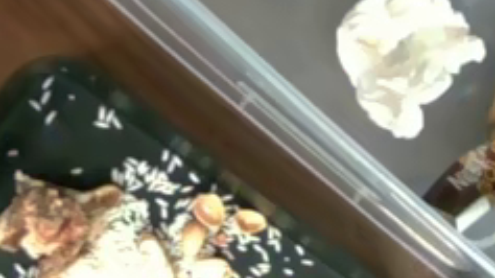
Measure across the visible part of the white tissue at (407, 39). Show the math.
Actual size ≈ 6.7 cm
Edge pixels: (350, 77), (454, 10)
Size in pixels = √((454 - 350)² + (77 - 10)²) = 124 px
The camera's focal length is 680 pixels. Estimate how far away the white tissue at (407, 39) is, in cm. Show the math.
Depth = focal length × actual size / size in pixels = 680 × 6.7 / 124 = 36.7 cm
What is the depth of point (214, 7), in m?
0.35
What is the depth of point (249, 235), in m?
0.36
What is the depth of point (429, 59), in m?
0.35
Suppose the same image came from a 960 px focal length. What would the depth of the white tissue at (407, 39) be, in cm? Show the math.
Depth = focal length × actual size / size in pixels = 960 × 6.7 / 124 = 51.9 cm
